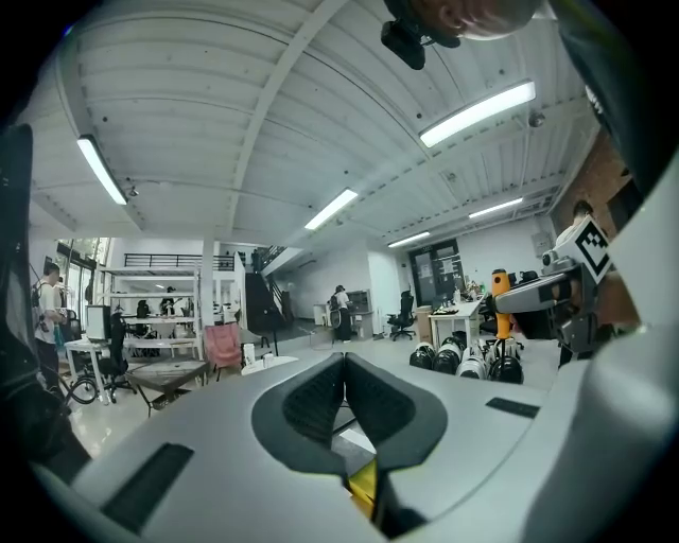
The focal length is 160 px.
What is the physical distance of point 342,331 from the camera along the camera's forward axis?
4.118 m

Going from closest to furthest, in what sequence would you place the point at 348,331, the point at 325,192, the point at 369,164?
the point at 369,164
the point at 325,192
the point at 348,331

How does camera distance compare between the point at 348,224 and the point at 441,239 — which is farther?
the point at 441,239

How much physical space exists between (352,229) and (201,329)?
3996 mm

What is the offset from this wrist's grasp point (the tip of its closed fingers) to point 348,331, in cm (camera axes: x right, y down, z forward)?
(14.3, 144.9, 404.7)

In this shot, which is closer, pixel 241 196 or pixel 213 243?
pixel 241 196

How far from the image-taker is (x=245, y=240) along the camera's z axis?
130.37 inches

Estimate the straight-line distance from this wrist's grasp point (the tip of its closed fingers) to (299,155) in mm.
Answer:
2228

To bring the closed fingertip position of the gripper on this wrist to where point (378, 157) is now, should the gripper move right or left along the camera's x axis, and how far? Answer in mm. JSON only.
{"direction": "right", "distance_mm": 458}

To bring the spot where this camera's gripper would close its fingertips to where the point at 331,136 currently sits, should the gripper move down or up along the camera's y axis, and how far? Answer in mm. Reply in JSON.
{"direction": "up", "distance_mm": 1590}

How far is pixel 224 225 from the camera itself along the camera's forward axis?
287.4cm

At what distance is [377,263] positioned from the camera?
4.565m

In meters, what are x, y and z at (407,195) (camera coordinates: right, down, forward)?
(1.249, -1.530, 2.794)

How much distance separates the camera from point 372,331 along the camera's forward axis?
4.247 metres

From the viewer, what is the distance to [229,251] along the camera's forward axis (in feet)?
23.818

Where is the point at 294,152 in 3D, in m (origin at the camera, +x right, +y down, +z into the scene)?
(-0.574, -1.462, 1.600)

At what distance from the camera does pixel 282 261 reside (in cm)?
524.7

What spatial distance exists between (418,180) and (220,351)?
426.4cm

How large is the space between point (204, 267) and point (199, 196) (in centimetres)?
139.8

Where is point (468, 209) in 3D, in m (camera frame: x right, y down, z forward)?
(2.966, -1.557, 3.095)

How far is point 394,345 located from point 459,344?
5.486 feet

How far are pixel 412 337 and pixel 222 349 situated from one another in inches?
160.50

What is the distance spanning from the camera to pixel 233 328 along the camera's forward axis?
268.8 cm

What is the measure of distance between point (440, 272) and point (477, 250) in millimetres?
1419

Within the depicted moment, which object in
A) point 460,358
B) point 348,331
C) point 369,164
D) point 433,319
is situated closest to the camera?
point 460,358

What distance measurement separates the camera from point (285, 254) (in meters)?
5.093

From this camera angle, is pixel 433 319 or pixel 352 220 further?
pixel 352 220
